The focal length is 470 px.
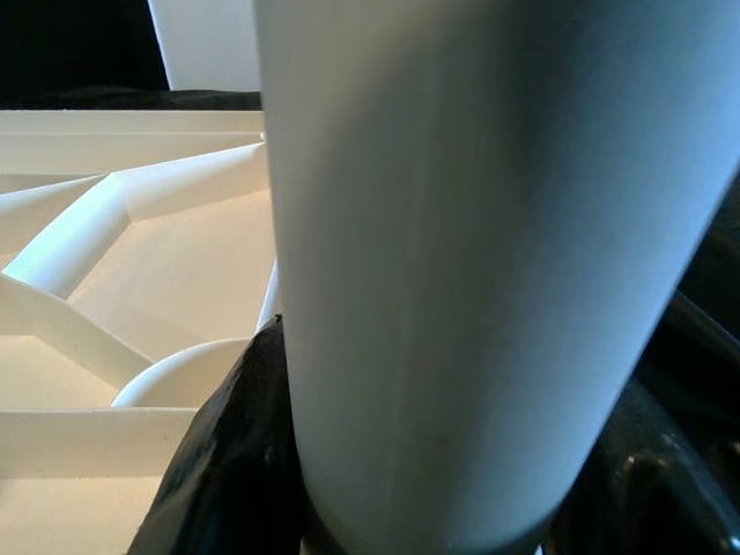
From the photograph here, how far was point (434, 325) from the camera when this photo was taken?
5.1 cm

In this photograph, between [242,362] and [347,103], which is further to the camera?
[242,362]

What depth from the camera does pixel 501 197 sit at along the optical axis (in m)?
0.044

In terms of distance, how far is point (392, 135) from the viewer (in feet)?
0.145

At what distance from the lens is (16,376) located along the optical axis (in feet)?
0.566

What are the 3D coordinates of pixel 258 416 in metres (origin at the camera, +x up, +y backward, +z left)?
(-0.019, -0.060, 0.014)

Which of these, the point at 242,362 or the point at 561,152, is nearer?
the point at 561,152

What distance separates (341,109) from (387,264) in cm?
1.6

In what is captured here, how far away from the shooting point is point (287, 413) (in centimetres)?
6.1

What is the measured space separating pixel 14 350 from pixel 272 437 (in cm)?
17.8

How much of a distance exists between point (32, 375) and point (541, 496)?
0.618ft

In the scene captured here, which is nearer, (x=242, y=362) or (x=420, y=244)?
(x=420, y=244)

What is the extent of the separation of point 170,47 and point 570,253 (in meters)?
0.616

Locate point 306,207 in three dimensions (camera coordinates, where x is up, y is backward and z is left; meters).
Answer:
(0.007, -0.054, 0.007)

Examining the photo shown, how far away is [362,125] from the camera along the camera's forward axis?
0.045 meters

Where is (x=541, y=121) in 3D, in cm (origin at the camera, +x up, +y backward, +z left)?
(1.3, -4.1, -1.5)

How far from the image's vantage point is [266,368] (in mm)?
67

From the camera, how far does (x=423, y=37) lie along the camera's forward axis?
1.55 inches

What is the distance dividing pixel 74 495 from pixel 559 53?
0.165 metres

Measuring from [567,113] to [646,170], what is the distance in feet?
0.035

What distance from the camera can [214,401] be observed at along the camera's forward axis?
6.4cm
